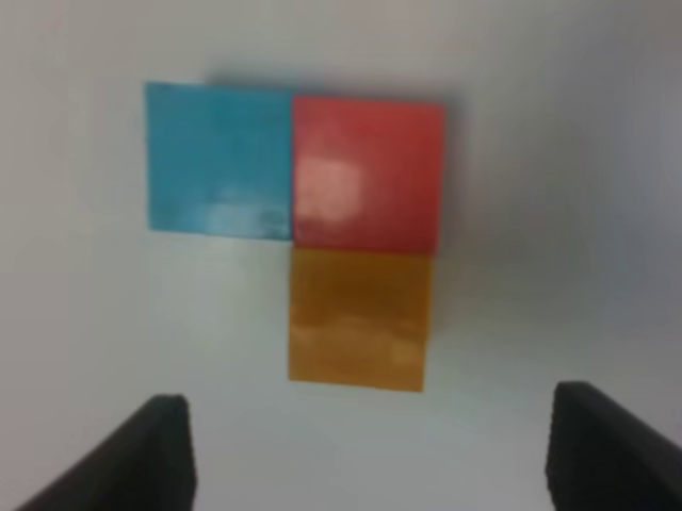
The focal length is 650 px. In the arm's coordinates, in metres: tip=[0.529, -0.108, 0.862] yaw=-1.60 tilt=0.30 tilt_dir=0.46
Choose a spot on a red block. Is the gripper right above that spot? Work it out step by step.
Red block: pixel (367, 176)
Where the gripper would land: (377, 329)
Offset right in the picture ≈ -0.003 m
Offset up in the picture ≈ 0.044 m
Picture right, in the arm's axes = (cos(yaw), sin(yaw)) = (cos(-1.60), sin(-1.60)) = (-0.029, -1.000)
Picture up, in the arm's axes = (-sin(yaw), cos(yaw)) = (1.000, -0.029)
Move = offset right * picture right + offset up * picture up = -0.003 * (-0.029, -1.000) + 0.044 * (1.000, -0.029) = (0.044, 0.002) m
New position = tip + move = (0.529, -0.108) + (0.044, 0.002) = (0.573, -0.106) m
Length of the move = sqrt(0.044^2 + 0.002^2) = 0.044 m
Lined up (within 0.02 m)? 0.044 >= 0.02, so no
